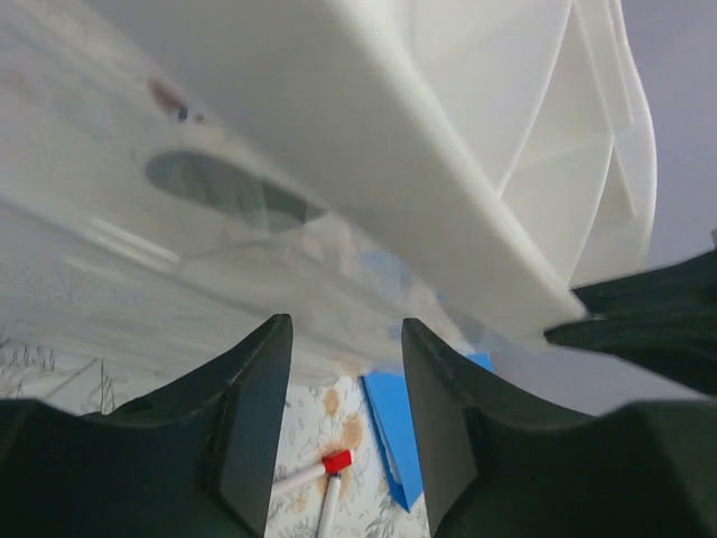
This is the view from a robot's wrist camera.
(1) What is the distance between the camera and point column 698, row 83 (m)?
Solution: Approximately 0.485m.
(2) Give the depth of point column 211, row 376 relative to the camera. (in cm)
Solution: Approximately 9.1cm.
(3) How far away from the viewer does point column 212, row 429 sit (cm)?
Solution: Approximately 6.7cm.
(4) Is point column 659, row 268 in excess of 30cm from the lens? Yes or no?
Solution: No.
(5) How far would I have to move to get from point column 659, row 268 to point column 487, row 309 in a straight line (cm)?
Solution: Approximately 6.2cm.
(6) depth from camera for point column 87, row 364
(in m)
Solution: Approximately 0.229m.
